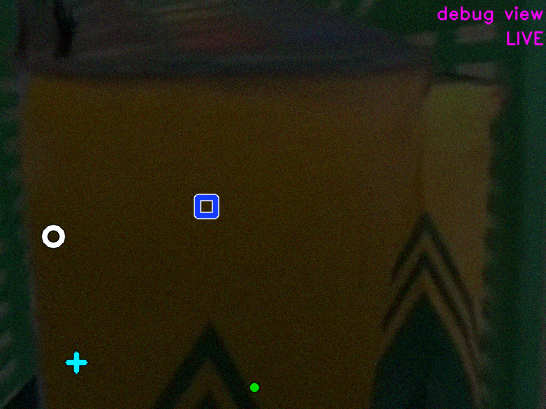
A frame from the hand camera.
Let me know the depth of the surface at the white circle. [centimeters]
Approx. 5.6 cm.
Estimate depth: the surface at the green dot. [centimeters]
Approx. 6.3 cm.
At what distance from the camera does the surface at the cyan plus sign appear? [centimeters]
Approx. 5.9 cm.
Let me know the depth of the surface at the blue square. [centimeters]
Approx. 5.7 cm.
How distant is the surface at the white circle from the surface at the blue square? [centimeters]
Approx. 1.2 cm.
